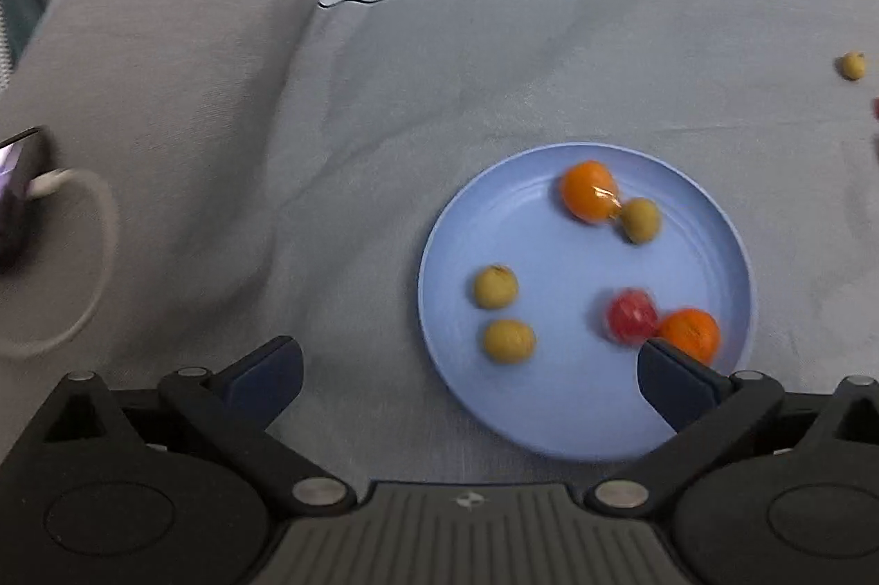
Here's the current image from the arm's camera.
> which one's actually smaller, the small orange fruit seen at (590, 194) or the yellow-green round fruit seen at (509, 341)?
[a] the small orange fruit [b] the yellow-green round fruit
[b] the yellow-green round fruit
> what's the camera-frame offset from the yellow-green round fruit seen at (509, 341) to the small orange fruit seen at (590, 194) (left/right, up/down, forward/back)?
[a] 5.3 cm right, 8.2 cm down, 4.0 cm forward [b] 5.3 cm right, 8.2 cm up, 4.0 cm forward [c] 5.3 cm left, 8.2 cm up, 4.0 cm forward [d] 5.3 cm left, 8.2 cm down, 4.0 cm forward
[b] 5.3 cm right, 8.2 cm up, 4.0 cm forward
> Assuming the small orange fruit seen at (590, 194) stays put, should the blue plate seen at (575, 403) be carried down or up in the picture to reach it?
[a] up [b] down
[a] up
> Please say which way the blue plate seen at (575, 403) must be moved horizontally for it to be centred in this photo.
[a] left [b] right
[a] left
